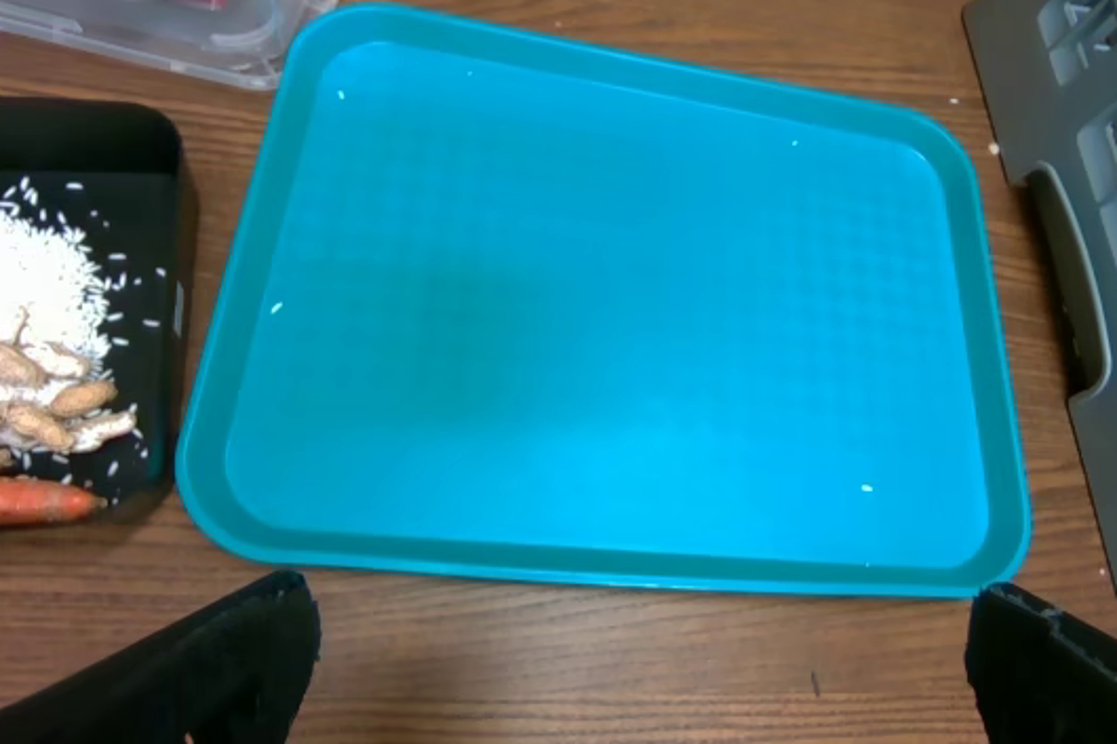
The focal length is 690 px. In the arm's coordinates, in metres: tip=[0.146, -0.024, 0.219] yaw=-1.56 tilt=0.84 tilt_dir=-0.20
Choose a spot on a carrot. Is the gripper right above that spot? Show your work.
Carrot: at (7, 502)
Going straight down, the gripper lands at: (520, 617)
Offset right in the picture ≈ -0.194 m
Offset up in the picture ≈ 0.036 m
Picture right, in the arm's axes = (cos(yaw), sin(yaw)) = (cos(-1.56), sin(-1.56)) = (0.011, -1.000)
Picture up, in the arm's axes = (-sin(yaw), cos(yaw)) = (1.000, 0.011)
Move = offset right * picture right + offset up * picture up = -0.194 * (0.011, -1.000) + 0.036 * (1.000, 0.011) = (0.034, 0.194) m
Target = tip + move = (0.146, -0.024) + (0.034, 0.194) = (0.180, 0.170) m
Distance to move = sqrt(0.034^2 + 0.194^2) = 0.197 m
Lined up (within 0.02 m)? 0.197 >= 0.02, so no
